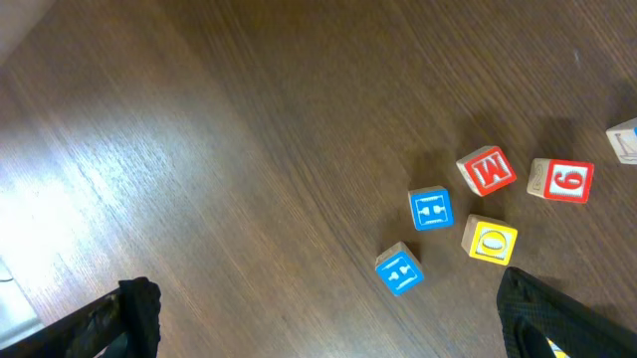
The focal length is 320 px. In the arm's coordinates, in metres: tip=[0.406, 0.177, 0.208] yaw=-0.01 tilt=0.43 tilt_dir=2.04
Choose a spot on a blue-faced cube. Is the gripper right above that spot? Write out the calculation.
Blue-faced cube: at (430, 202)
Going straight down, the gripper lands at: (365, 199)
Gap right in the image: about 0.054 m
Gap up in the image: about 0.004 m
Image right, in the arm's axes = (cos(yaw), sin(yaw)) = (cos(-0.01), sin(-0.01)) = (1.000, -0.010)
Image up, in the arm's axes = (-sin(yaw), cos(yaw)) = (0.010, 1.000)
Move = gap right * image right + gap up * image up = 0.054 * (1.000, -0.010) + 0.004 * (0.010, 1.000) = (0.054, 0.003) m
Target = tip + move = (0.406, 0.177) + (0.054, 0.003) = (0.460, 0.180) m
Length of the move = sqrt(0.054^2 + 0.003^2) = 0.054 m
Lined up (within 0.02 m)? 0.054 >= 0.02, so no
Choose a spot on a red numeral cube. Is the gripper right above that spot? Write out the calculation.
Red numeral cube: at (485, 168)
Going straight down, the gripper lands at: (365, 199)
Gap right in the image: about 0.095 m
Gap up in the image: about 0.032 m
Image right, in the arm's axes = (cos(yaw), sin(yaw)) = (cos(-0.01), sin(-0.01)) = (1.000, -0.010)
Image up, in the arm's axes = (-sin(yaw), cos(yaw)) = (0.010, 1.000)
Move = gap right * image right + gap up * image up = 0.095 * (1.000, -0.010) + 0.032 * (0.010, 1.000) = (0.095, 0.031) m
Target = tip + move = (0.406, 0.177) + (0.095, 0.031) = (0.501, 0.208) m
Length of the move = sqrt(0.095^2 + 0.031^2) = 0.100 m
Lined up (within 0.02 m)? 0.100 >= 0.02, so no
